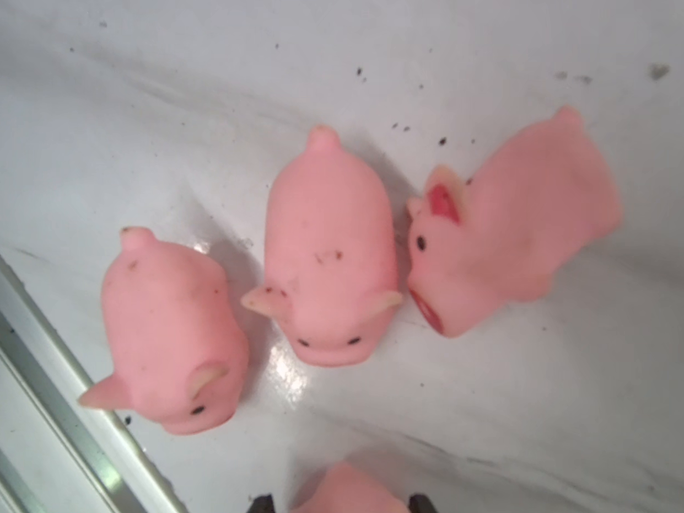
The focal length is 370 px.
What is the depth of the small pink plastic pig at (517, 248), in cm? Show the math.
True span ≈ 2.6 cm
Opposite edges: (480, 168), (540, 297)
Apparent span = √((540 - 480)² + (297 - 168)²) = 142 px
Depth = focal length · true span / apparent span = 370 · 2.6 / 142 = 6.8 cm
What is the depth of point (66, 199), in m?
0.11
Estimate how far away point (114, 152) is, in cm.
10.8
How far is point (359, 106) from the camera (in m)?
0.10
